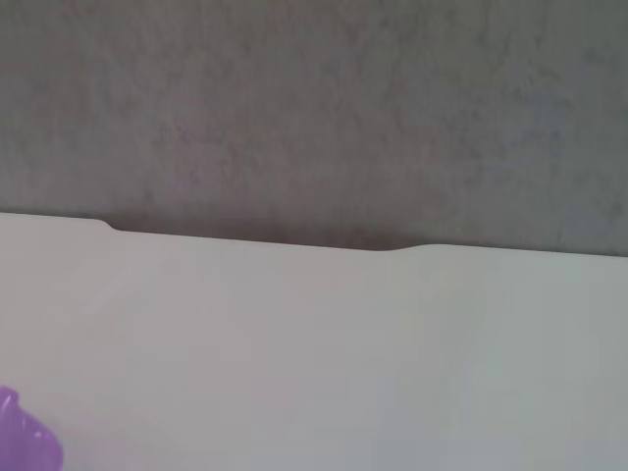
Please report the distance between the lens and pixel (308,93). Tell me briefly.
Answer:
Around 53.4 cm.
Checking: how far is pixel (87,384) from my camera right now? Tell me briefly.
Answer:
Somewhere near 41.9 cm.
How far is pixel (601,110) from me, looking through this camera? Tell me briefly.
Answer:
About 45.4 cm from the camera.
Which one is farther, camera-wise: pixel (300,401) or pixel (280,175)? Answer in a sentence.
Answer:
I'd go with pixel (280,175).
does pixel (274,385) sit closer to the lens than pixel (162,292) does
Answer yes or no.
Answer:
yes
